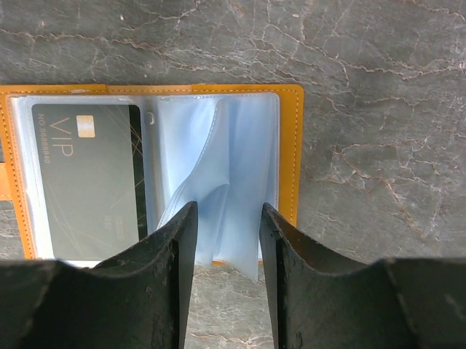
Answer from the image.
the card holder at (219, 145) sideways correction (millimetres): 4 to the left
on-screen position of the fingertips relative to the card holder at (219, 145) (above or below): below
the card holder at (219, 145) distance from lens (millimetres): 150
